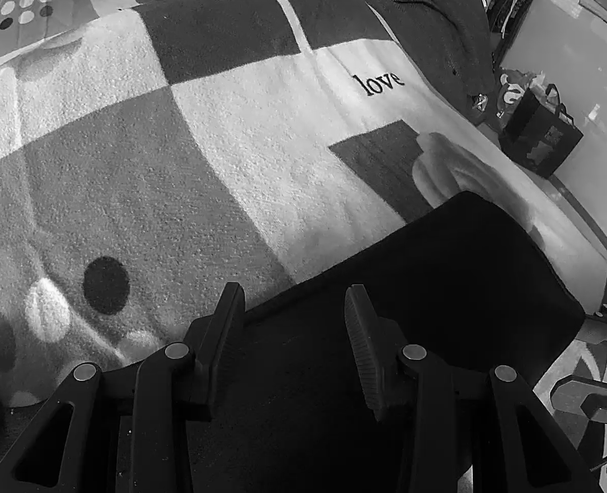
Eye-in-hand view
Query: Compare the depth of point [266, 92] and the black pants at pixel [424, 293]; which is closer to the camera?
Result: The black pants at pixel [424, 293] sit closer.
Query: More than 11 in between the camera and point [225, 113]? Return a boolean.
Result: False
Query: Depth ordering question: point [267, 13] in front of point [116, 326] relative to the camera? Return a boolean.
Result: False
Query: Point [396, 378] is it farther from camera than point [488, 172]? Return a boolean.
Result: False
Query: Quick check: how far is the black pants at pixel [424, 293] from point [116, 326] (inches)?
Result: Around 5.9 in, point to point.
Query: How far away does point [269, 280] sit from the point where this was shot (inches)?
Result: 6.2 in.
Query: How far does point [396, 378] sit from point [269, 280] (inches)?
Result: I'd say 3.7 in.
